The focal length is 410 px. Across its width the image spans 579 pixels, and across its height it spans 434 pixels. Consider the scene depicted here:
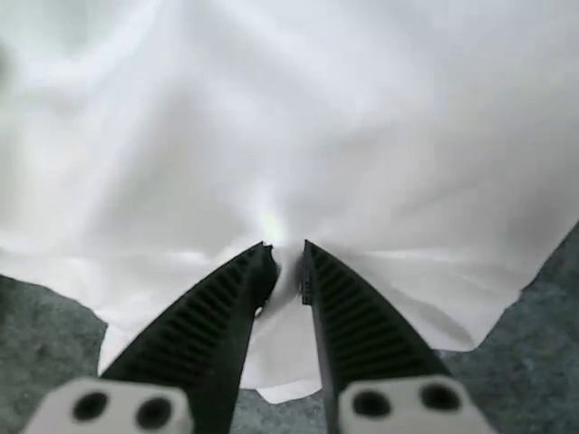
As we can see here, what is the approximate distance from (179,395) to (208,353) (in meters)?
0.015

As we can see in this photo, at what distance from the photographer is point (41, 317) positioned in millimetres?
166

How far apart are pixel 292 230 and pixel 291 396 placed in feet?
0.222

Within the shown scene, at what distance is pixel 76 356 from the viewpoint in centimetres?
17.1

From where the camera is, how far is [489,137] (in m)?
0.123

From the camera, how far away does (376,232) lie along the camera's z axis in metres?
0.138

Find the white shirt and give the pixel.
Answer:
(298,118)

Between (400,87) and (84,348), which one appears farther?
(84,348)

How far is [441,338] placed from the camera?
0.144 m

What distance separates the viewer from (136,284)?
0.498 ft

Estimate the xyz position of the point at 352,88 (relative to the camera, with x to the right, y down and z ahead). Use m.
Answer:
(0.018, -0.037, 0.119)

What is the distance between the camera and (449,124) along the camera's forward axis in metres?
0.122

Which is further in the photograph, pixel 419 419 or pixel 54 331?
pixel 54 331

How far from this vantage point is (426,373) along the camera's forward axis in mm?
84

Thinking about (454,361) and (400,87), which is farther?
(454,361)

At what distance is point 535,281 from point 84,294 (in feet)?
0.527

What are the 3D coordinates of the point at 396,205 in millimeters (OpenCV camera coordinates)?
(34, -4, 133)
